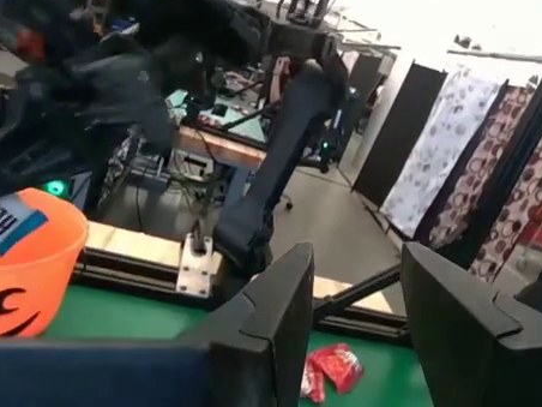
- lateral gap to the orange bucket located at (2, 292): left: 12.3 in
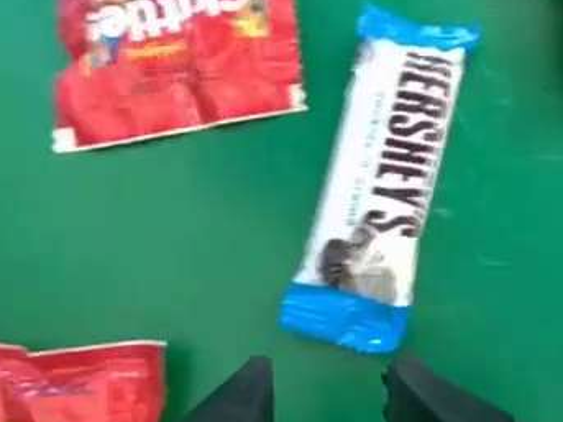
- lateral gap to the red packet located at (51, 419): left: 3.0 in
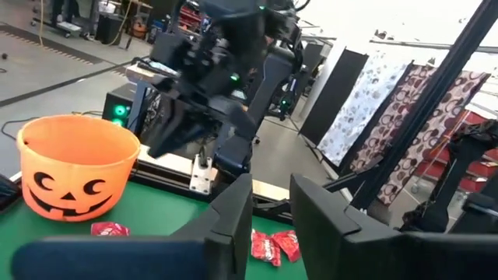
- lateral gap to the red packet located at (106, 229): left: 9.7 in
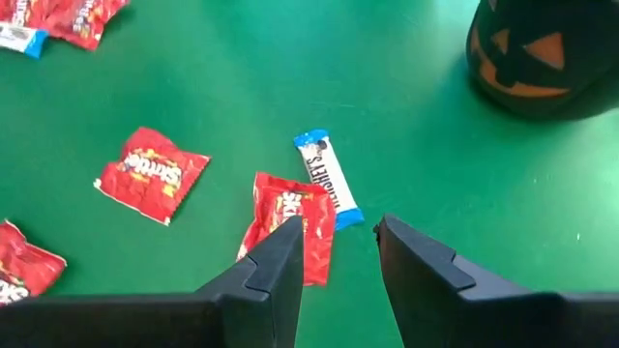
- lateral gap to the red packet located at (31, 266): left: 9.1 in
